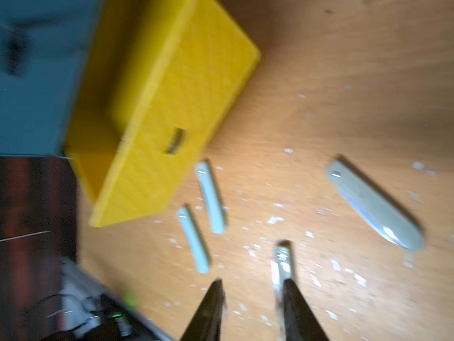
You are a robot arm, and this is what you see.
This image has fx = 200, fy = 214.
**For my lab report, what is the width of the grey-green fruit knife in meters? Digits only.**
0.026

